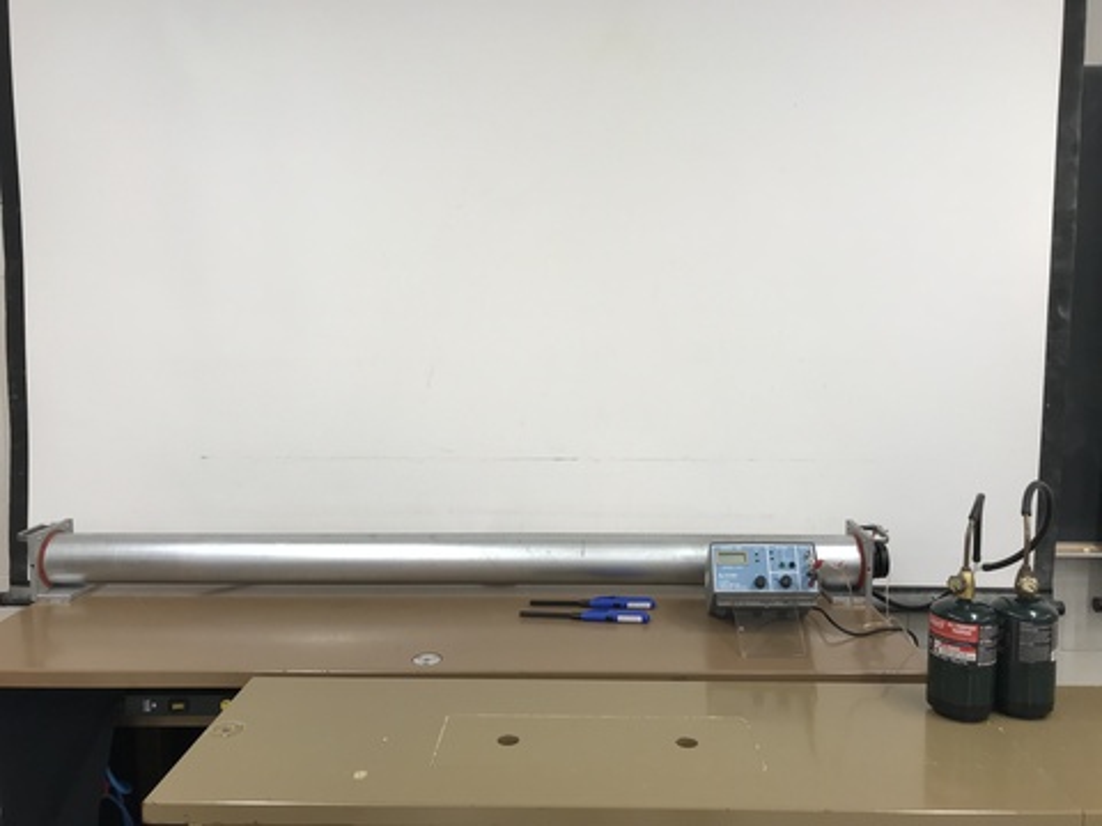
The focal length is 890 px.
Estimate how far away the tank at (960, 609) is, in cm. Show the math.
Endpoints: (977, 494), (975, 723)
True size ≈ 36.3 cm
Apparent size = √((977 − 975)² + (723 − 494)²) = 229 px
Distance from the camera = focal length × true size / apparent size = 890 × 36.3 / 229 = 141.1 cm
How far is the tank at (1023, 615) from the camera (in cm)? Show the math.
Endpoints: (1031, 482), (1028, 720)
True size ≈ 38.0 cm
Apparent size = √((1031 − 1028)² + (720 − 482)²) = 238 px
Distance from the camera = focal length × true size / apparent size = 890 × 38.0 / 238 = 142.1 cm
